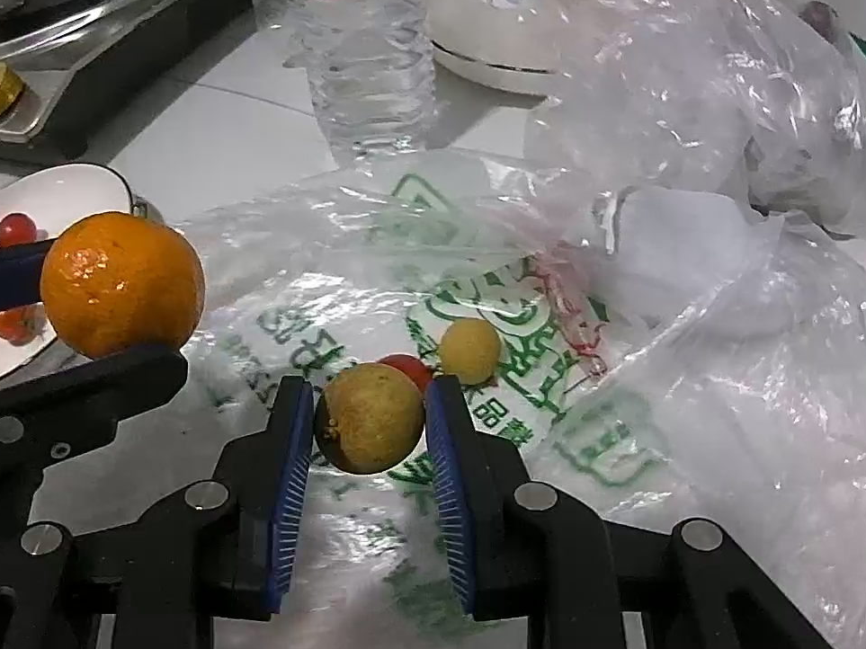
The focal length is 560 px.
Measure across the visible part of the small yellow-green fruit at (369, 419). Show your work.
Actual span ≈ 2.5 cm
Edge pixels: (369, 364), (369, 474)
Span in the image = 474 - 364 = 110 px
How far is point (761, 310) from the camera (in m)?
0.166
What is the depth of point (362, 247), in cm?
25.3
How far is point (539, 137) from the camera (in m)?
0.224
